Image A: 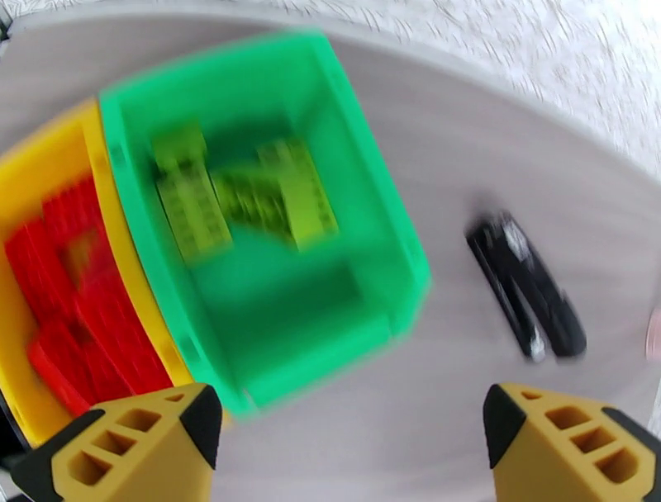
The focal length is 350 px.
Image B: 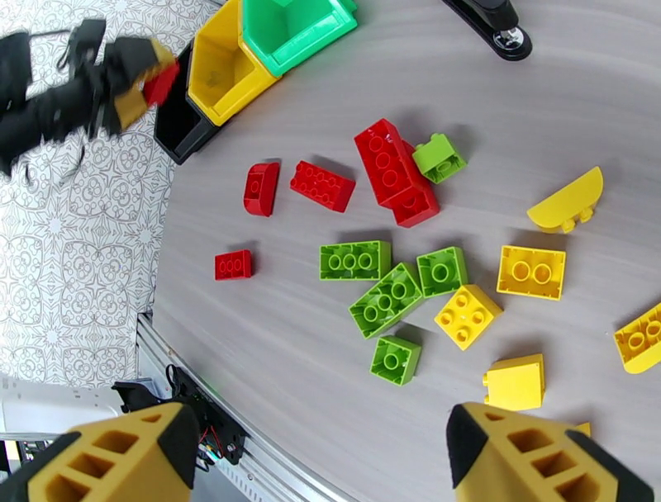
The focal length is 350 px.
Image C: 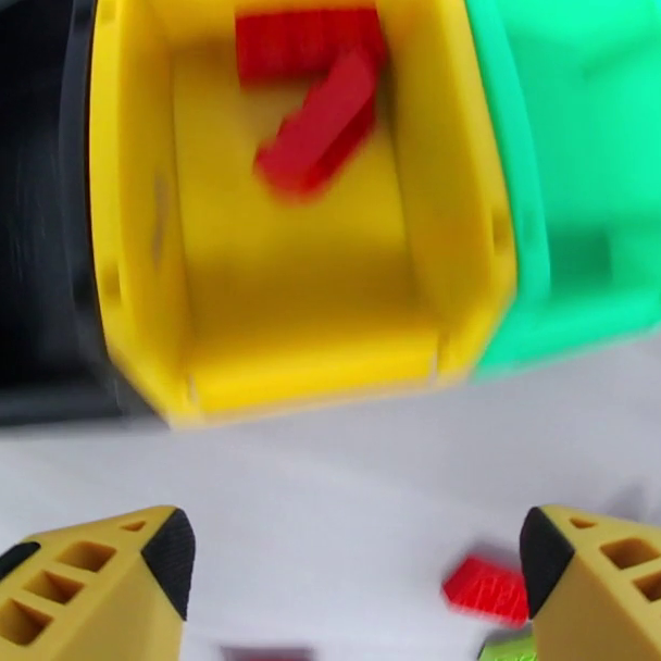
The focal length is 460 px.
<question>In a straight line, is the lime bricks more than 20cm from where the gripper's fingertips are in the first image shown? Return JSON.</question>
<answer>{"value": false}</answer>
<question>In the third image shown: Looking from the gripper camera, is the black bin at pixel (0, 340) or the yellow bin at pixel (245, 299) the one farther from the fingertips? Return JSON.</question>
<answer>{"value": "black bin"}</answer>
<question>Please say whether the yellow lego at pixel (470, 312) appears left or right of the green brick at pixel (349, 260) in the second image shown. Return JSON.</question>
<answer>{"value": "right"}</answer>
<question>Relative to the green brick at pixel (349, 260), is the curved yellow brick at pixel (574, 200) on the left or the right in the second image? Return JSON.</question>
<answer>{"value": "right"}</answer>
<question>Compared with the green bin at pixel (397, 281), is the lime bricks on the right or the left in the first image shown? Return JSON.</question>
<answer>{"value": "left"}</answer>
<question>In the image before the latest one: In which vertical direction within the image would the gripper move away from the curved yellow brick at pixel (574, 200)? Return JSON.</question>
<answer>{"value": "down"}</answer>
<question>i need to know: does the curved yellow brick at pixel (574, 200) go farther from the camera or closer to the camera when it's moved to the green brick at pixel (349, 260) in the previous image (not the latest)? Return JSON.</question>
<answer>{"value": "farther"}</answer>
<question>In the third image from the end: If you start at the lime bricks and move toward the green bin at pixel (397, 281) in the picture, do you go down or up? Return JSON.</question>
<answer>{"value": "down"}</answer>
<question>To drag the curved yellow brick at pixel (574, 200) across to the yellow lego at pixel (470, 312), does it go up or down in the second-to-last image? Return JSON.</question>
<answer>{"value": "down"}</answer>
